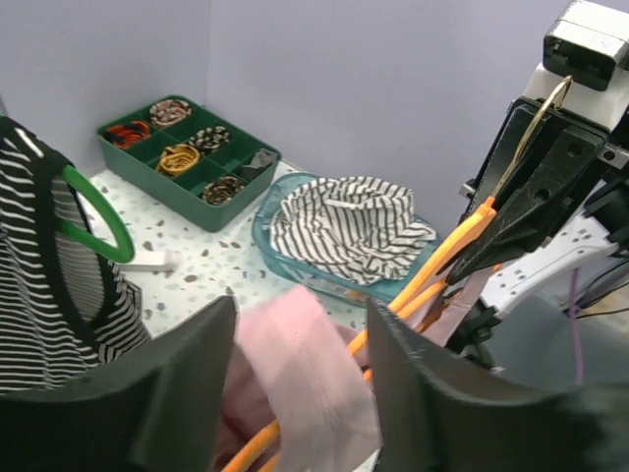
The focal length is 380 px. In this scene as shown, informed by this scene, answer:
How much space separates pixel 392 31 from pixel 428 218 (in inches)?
16.69

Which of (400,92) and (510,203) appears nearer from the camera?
(510,203)

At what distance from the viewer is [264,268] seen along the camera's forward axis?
0.73 meters

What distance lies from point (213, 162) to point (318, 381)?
681 mm

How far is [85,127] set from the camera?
2.351 ft

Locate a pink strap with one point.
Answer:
(295,359)

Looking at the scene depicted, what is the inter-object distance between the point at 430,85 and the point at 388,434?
773 mm

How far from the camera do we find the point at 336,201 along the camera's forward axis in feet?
2.65

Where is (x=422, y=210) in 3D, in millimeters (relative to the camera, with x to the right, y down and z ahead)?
(246, -68, 931)

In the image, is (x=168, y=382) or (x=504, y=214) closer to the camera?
(x=168, y=382)

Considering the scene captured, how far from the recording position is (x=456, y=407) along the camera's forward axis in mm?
54

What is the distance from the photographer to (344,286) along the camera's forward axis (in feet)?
2.13

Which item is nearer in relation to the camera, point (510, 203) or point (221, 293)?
point (510, 203)

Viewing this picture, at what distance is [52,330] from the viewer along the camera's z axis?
11.84 inches

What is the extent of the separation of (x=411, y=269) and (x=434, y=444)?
0.76 meters

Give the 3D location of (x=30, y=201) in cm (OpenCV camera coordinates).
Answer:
(-17.8, -2.3, 23.3)

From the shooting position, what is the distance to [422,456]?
71mm

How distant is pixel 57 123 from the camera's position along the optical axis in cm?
65.9
